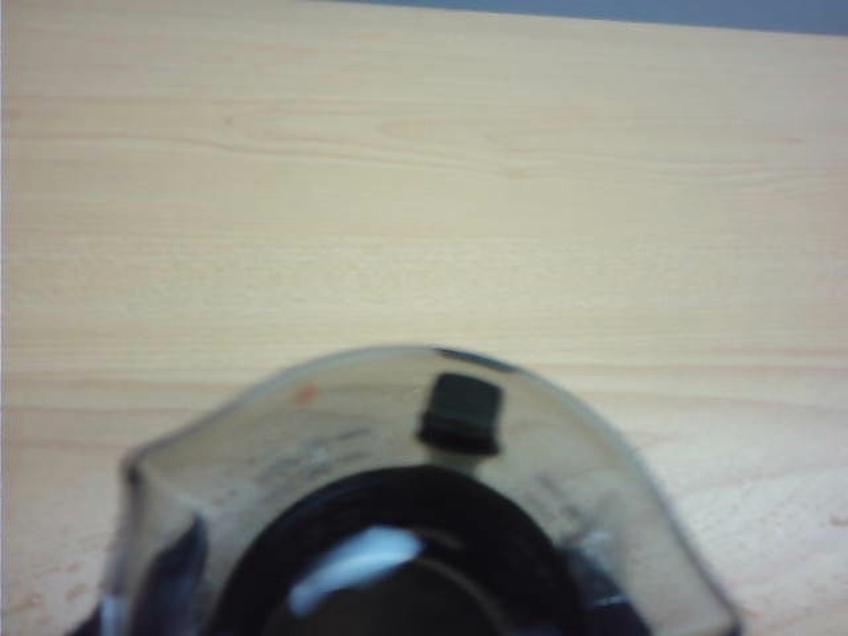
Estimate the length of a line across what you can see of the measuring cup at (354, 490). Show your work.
Actual size: about 11.8 cm
Edges: (123, 490), (659, 490)
Apparent size = 659 - 123 = 536 px
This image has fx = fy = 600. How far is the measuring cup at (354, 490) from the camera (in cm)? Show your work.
Distance = focal length * actual size / apparent size = 600 * 11.8 / 536 = 13.2 cm
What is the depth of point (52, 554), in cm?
11.5
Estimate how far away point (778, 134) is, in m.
0.313
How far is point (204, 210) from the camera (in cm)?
20.5
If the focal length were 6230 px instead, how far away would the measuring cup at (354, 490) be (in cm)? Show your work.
Distance = focal length * actual size / apparent size = 6230 * 11.8 / 536 = 137.2 cm
